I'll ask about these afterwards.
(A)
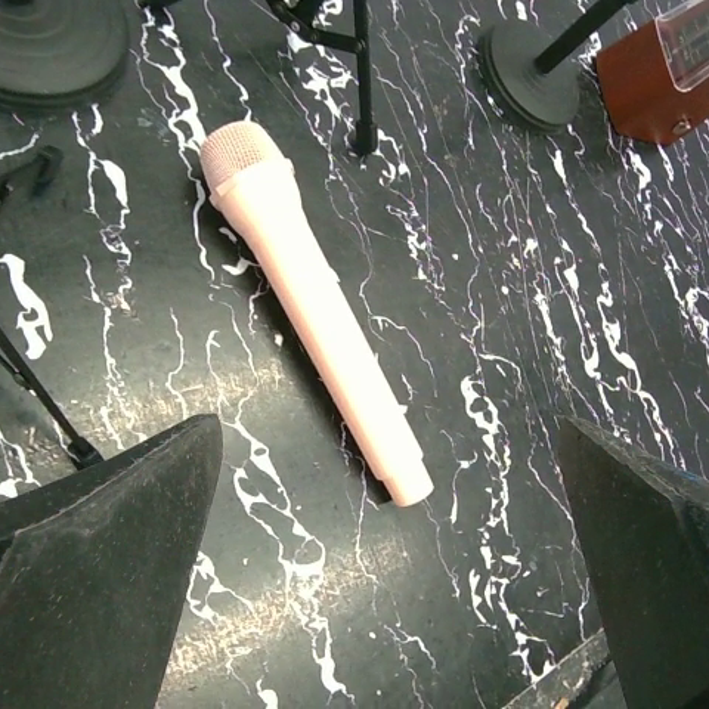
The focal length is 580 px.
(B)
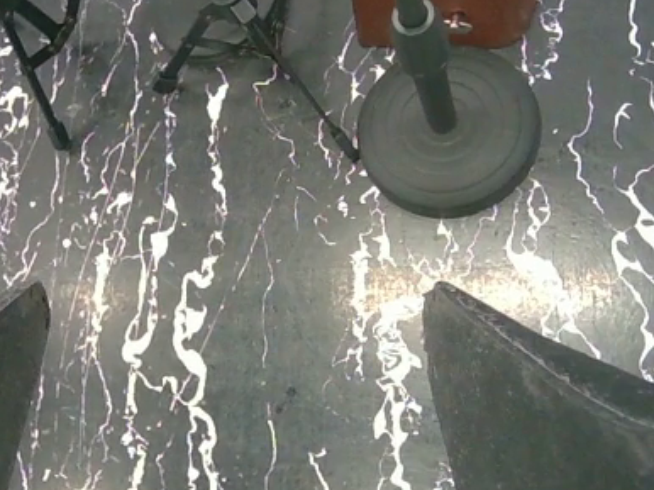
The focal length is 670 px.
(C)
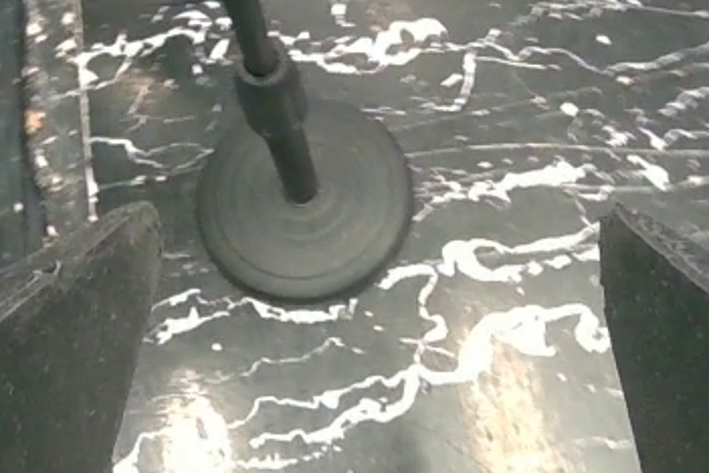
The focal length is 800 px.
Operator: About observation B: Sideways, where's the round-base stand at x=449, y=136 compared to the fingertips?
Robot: Around 129mm to the right.
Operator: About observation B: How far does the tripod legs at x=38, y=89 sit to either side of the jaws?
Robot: For the tripod legs at x=38, y=89: 150mm to the left.
